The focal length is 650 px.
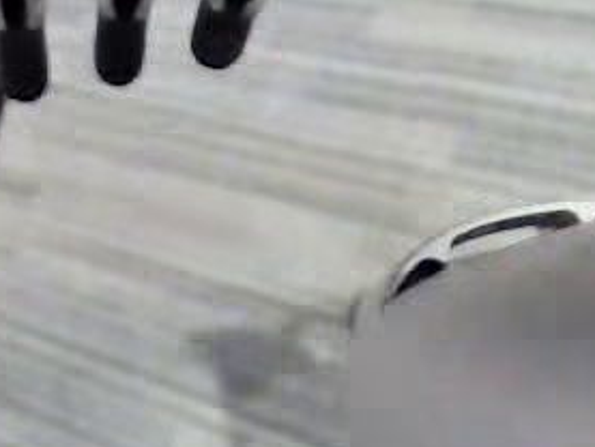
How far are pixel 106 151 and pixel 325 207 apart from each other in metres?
0.22

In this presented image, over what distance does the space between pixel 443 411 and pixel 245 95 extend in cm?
49.9

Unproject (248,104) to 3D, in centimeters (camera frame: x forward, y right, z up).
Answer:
(61.2, -4.5, 11.3)

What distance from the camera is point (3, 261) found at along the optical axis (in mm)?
619

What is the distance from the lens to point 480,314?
0.16 meters

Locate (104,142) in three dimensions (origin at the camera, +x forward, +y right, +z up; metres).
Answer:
(0.626, -0.191, 0.082)

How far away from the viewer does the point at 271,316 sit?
0.57 metres

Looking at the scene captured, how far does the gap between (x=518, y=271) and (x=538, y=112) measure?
1.448 ft

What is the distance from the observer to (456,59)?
1.946 ft

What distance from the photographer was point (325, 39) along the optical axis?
2.007 feet

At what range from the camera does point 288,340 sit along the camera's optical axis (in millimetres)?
569

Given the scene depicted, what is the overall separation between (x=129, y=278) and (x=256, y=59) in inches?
9.50

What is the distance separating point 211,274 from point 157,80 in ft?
0.66

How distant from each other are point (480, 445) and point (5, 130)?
2.047 feet

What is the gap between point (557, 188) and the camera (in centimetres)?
56.4

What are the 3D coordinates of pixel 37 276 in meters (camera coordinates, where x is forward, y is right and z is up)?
(0.611, -0.255, -0.053)

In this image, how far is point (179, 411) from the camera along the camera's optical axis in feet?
1.88

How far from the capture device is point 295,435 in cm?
55.4
